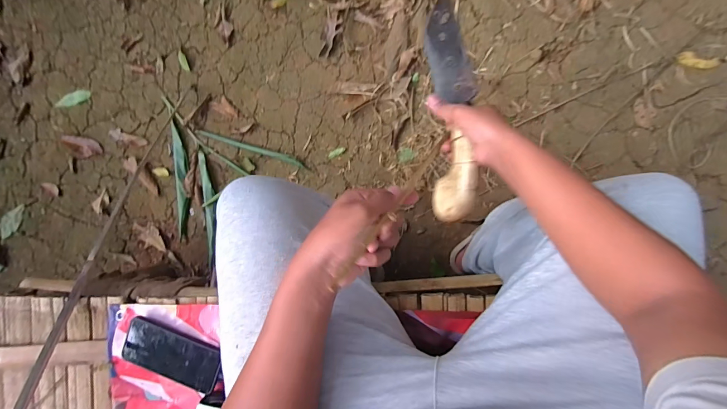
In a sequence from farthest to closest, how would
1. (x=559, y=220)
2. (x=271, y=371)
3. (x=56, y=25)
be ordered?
(x=56, y=25), (x=559, y=220), (x=271, y=371)

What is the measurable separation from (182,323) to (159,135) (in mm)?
680

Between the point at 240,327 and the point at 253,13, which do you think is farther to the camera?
the point at 253,13

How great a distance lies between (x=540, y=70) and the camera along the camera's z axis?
3.107 ft

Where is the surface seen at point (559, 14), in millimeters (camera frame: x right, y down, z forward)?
(511, -495, 944)

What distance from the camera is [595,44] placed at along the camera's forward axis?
3.091 feet

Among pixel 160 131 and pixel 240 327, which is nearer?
pixel 240 327

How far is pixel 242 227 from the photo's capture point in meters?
0.44

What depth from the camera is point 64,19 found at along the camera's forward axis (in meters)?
1.05

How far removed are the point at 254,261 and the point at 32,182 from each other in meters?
1.11

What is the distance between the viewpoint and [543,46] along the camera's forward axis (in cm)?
94.8

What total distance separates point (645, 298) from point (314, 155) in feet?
2.68

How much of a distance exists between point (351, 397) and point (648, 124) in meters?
1.00

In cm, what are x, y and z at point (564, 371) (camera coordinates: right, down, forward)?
(21.6, 18.0, 38.8)

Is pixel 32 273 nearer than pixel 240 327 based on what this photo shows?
No

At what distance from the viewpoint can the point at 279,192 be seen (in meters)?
0.48

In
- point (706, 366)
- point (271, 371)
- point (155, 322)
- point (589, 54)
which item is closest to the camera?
point (706, 366)

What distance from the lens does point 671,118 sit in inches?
36.12

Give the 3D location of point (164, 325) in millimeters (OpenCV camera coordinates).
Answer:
(-318, 194, 561)

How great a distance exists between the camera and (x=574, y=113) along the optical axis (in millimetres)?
945

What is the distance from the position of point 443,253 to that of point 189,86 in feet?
2.85

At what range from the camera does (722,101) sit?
36.50 inches

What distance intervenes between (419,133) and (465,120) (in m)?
0.51
